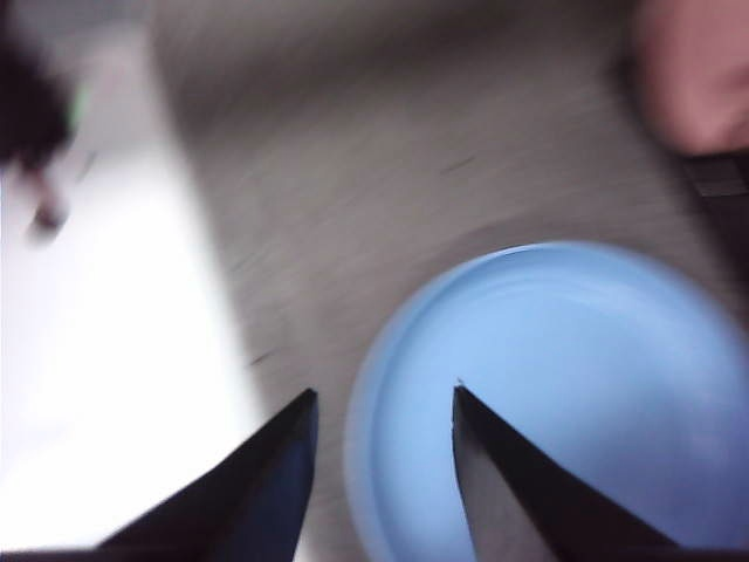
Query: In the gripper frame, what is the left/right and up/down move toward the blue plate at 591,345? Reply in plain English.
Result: Move the gripper 10.6cm to the right and 5.8cm down.
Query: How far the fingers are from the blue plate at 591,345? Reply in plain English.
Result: Approximately 18.3cm.
